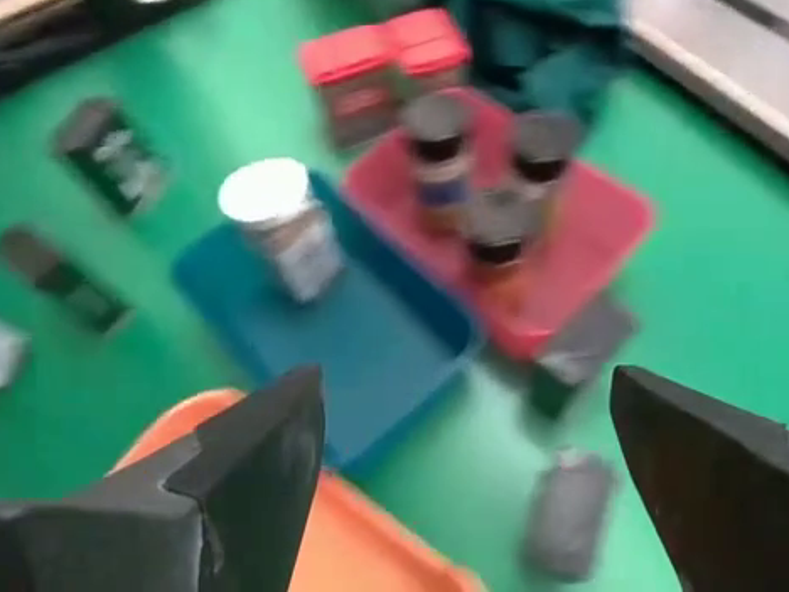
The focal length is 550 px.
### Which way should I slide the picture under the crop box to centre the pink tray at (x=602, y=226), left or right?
Left.

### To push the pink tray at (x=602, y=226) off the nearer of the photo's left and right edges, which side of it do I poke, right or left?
Left.

